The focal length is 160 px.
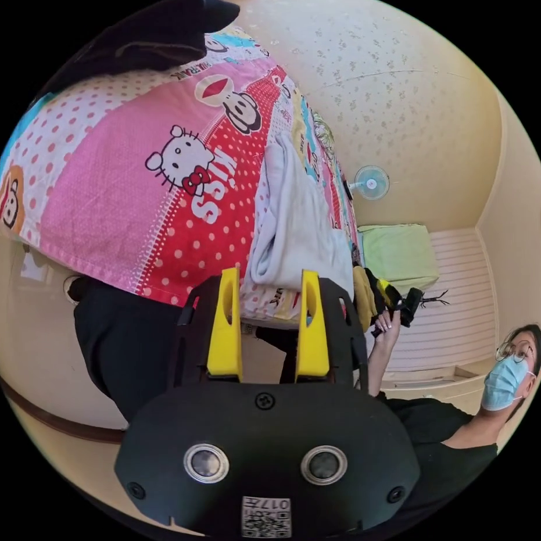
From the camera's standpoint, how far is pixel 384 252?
6.613ft

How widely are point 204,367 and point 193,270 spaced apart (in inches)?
4.53

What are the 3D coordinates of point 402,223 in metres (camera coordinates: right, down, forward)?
(2.050, -0.742, 1.988)

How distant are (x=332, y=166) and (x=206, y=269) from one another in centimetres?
129.9

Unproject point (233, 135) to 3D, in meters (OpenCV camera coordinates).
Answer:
(-0.059, -0.216, 0.206)

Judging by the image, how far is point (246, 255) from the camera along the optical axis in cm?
20.2

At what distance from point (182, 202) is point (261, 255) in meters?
0.12

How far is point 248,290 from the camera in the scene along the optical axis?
8.27 inches

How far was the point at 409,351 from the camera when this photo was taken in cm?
174.8

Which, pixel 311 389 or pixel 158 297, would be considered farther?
pixel 158 297

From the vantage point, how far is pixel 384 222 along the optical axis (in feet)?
6.83

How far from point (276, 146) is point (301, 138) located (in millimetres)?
421

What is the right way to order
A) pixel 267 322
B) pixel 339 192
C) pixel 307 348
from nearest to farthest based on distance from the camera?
1. pixel 307 348
2. pixel 267 322
3. pixel 339 192

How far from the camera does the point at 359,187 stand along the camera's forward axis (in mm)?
1400

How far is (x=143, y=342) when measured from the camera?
0.12 m

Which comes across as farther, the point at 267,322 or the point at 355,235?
the point at 355,235

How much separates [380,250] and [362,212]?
594 millimetres

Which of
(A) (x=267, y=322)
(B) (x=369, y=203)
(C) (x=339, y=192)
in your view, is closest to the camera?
(A) (x=267, y=322)

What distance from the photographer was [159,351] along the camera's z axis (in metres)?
0.13

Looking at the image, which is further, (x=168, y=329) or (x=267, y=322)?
(x=267, y=322)

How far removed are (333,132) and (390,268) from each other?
1.83 metres

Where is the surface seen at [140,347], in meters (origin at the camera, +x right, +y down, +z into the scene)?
(-0.124, 0.072, 0.116)

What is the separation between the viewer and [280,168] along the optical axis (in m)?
0.25
